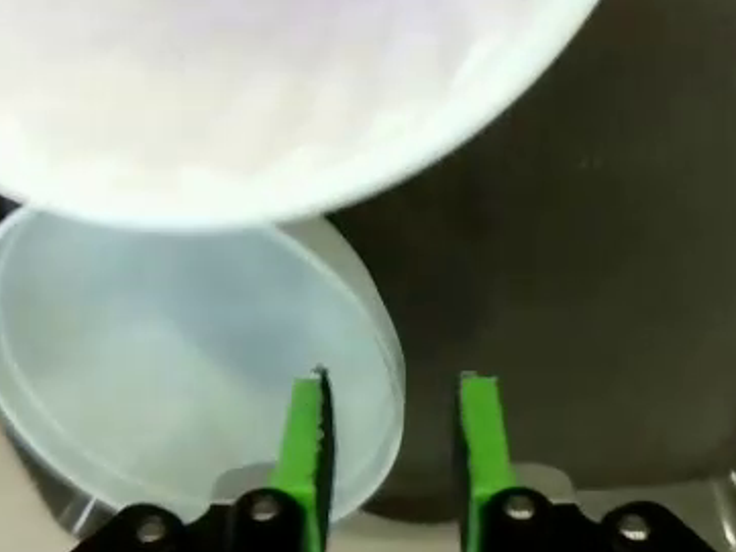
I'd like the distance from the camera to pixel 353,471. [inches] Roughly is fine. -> around 7 in
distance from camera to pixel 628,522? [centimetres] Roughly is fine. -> around 10 cm
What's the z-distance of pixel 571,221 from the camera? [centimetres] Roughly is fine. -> around 20 cm
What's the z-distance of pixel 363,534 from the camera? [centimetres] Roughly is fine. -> around 27 cm
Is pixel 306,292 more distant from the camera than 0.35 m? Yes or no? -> no
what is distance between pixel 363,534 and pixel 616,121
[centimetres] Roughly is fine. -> around 18 cm
